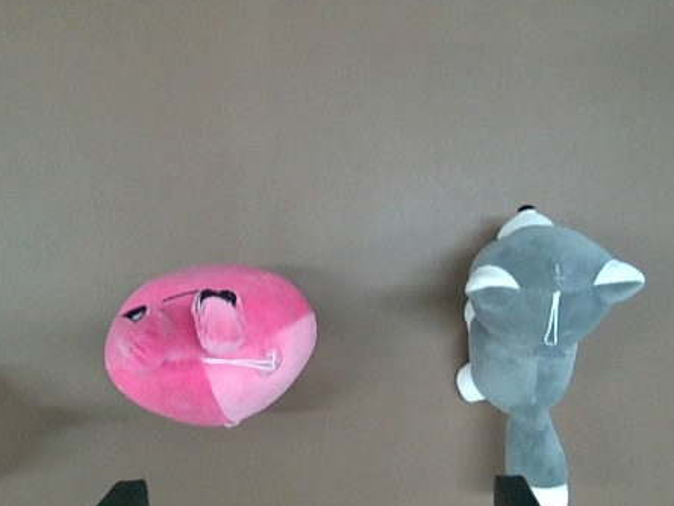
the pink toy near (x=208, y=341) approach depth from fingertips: 26cm
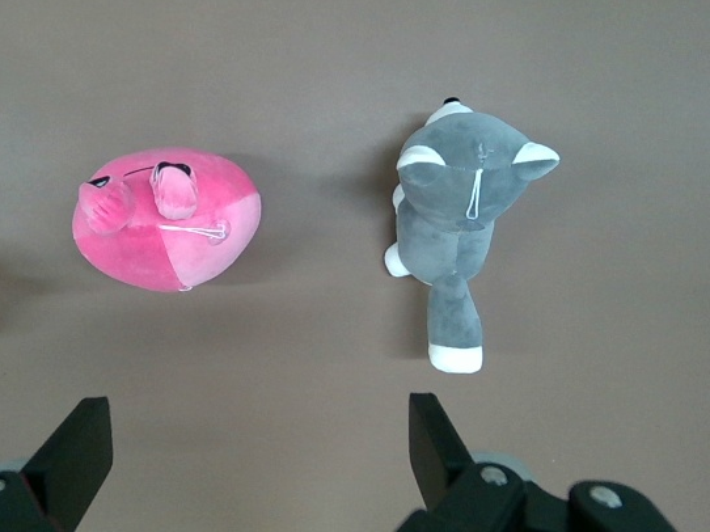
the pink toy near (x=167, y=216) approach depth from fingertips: 27cm
